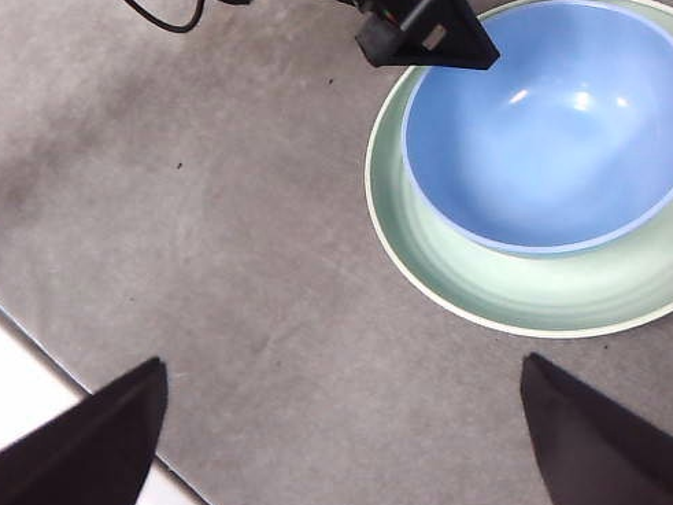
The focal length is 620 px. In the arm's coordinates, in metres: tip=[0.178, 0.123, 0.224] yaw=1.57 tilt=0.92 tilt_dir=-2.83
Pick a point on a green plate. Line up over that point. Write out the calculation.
Green plate: at (580, 291)
Where the gripper would land: (505, 482)
Gap right in the image ≈ 0.049 m
Gap up in the image ≈ 0.087 m
Image right, in the arm's axes = (cos(yaw), sin(yaw)) = (cos(1.57), sin(1.57)) = (0.001, 1.000)
Image up, in the arm's axes = (-sin(yaw), cos(yaw)) = (-1.000, 0.001)
Move = gap right × image right + gap up × image up = 0.049 × (0.001, 1.000) + 0.087 × (-1.000, 0.001) = (-0.087, 0.049) m
Goal = tip + move = (0.178, 0.123) + (-0.087, 0.049) = (0.091, 0.172) m
Distance to move = √((-0.087)² + 0.049²) = 0.100 m
Lined up before the move (within 0.02 m)? 0.100 ≥ 0.02, so no
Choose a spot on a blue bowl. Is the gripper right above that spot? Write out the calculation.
Blue bowl: at (553, 126)
Where the gripper would land: (505, 482)
Gap right in the image ≈ 0.050 m
Gap up in the image ≈ 0.186 m
Image right, in the arm's axes = (cos(yaw), sin(yaw)) = (cos(1.57), sin(1.57)) = (0.001, 1.000)
Image up, in the arm's axes = (-sin(yaw), cos(yaw)) = (-1.000, 0.001)
Move = gap right × image right + gap up × image up = 0.050 × (0.001, 1.000) + 0.186 × (-1.000, 0.001) = (-0.186, 0.050) m
Goal = tip + move = (0.178, 0.123) + (-0.186, 0.050) = (-0.008, 0.173) m
Distance to move = √((-0.186)² + 0.050²) = 0.193 m
Lined up (within 0.02 m)? 0.193 ≥ 0.02, so no
